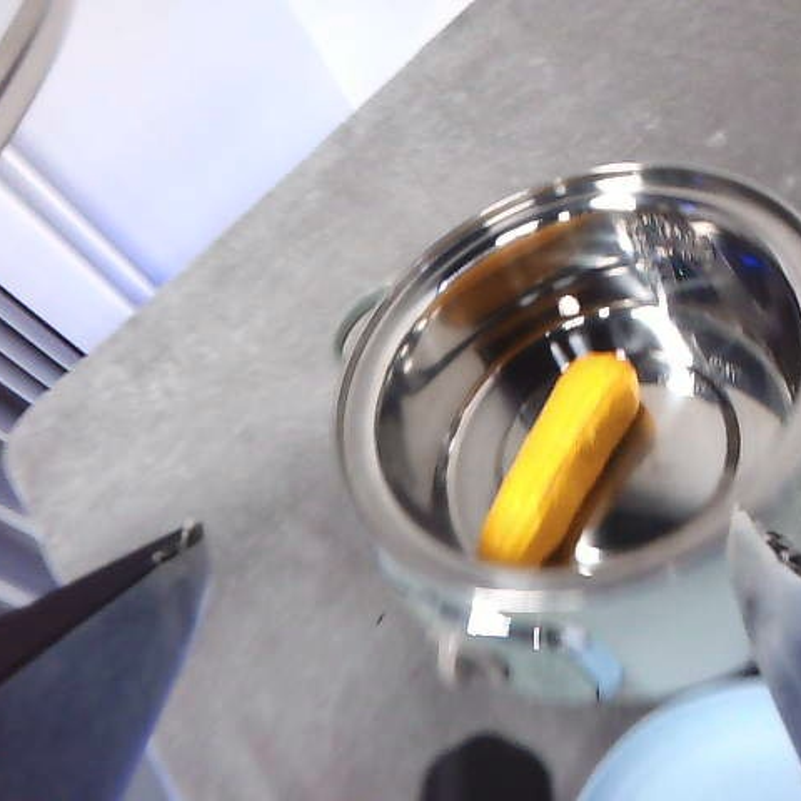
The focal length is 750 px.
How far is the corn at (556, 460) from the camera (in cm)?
38.8
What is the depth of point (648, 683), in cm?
32.7
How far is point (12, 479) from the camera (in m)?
0.696
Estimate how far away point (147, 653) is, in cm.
10.5
